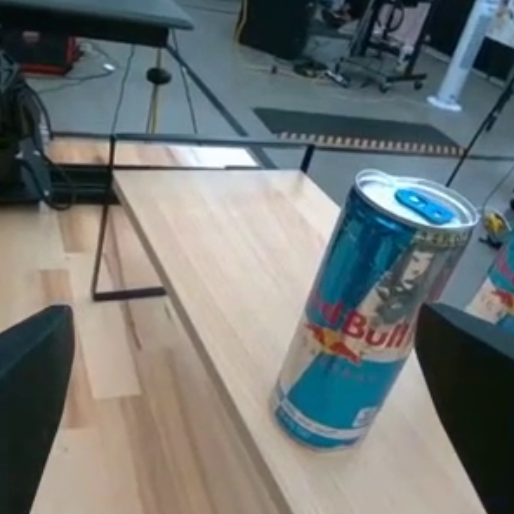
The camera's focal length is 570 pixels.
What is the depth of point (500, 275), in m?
0.321
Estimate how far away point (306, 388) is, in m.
0.271
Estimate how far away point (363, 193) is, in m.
0.232
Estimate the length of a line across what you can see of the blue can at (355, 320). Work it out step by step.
Physical size ≈ 14.0 cm
Endpoints: (297, 438), (426, 181)
Apparent size = √((426 − 297)² + (438 − 181)²) = 288 px
